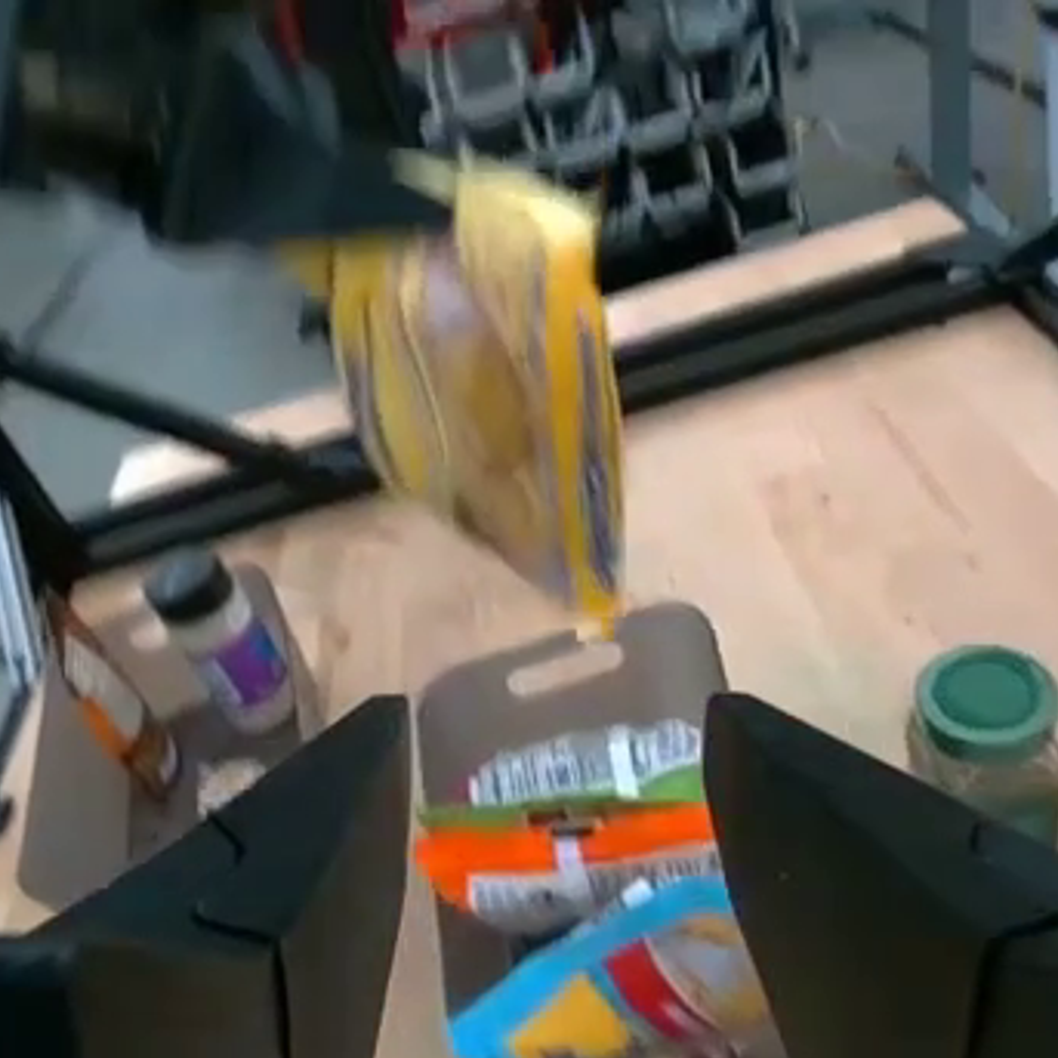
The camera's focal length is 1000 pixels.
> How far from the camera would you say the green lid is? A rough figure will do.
approx. 340 millimeters
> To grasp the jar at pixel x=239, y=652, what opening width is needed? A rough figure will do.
approx. 44 millimeters
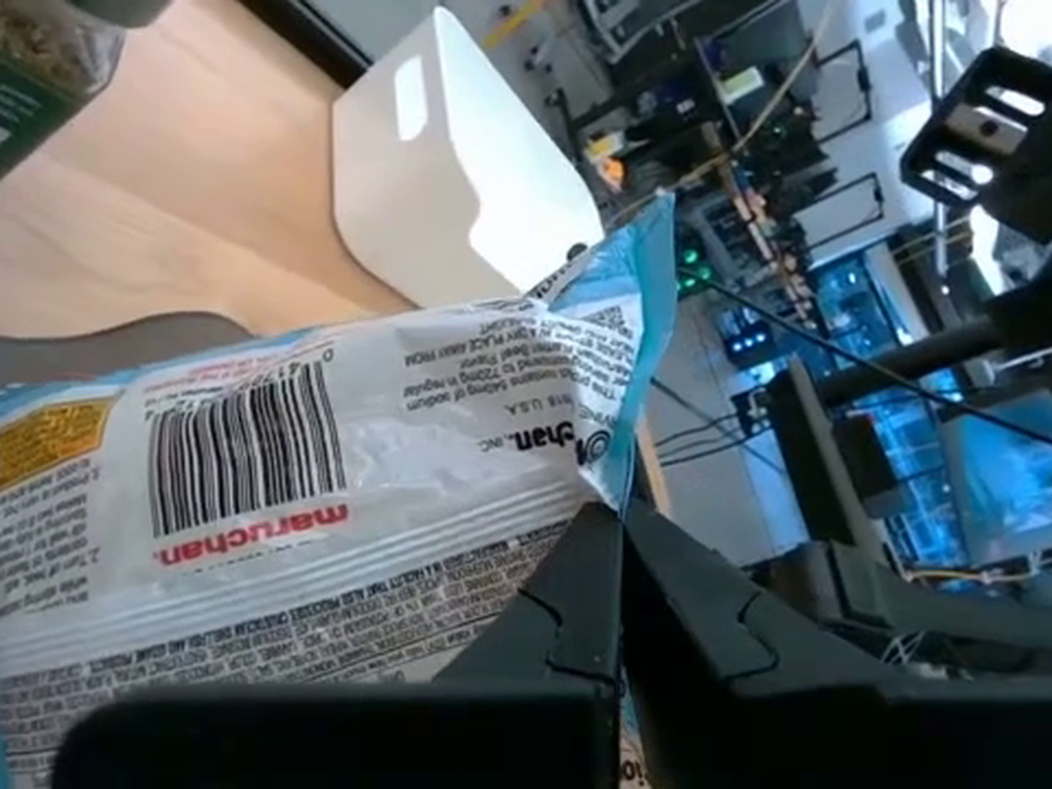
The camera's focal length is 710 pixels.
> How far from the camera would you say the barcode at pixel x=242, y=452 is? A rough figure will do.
approx. 109 millimeters
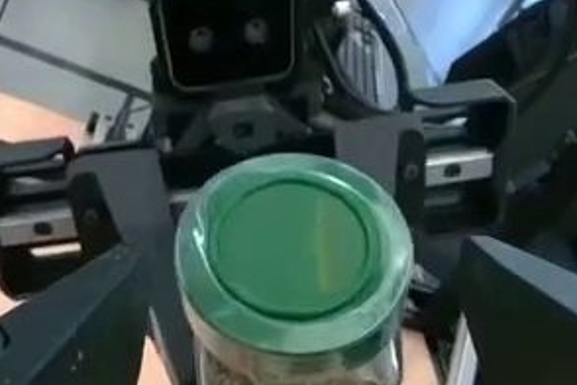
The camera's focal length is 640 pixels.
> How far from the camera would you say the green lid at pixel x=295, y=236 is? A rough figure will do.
approx. 122 millimeters
